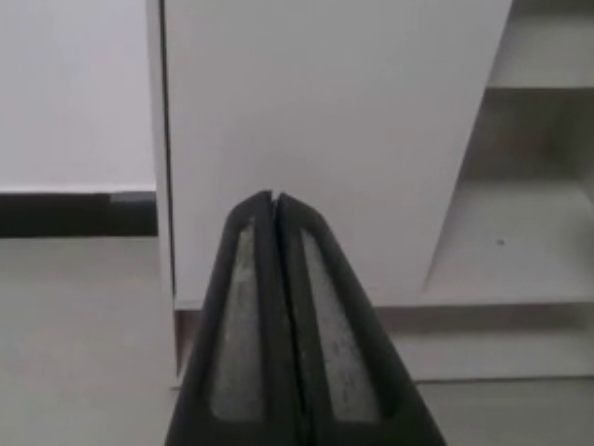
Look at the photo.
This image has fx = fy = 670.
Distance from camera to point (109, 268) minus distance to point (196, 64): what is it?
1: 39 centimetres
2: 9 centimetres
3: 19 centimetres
1
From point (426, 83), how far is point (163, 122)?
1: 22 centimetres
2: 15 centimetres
1
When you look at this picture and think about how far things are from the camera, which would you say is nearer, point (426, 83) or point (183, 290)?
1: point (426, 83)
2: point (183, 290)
1
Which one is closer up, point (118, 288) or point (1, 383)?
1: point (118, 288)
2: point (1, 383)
2
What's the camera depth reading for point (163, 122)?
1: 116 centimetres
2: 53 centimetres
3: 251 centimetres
2
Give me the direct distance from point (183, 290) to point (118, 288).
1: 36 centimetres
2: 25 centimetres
2
